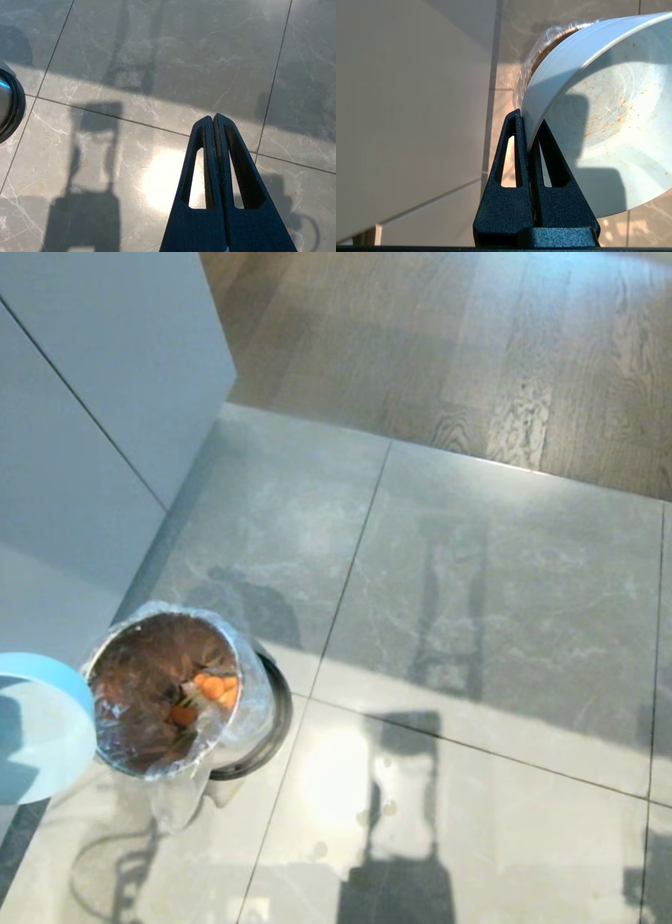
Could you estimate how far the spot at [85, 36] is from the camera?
767 millimeters.
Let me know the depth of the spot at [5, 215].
690 millimeters.
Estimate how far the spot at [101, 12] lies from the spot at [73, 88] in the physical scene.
233 millimeters.
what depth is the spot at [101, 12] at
776 millimeters.
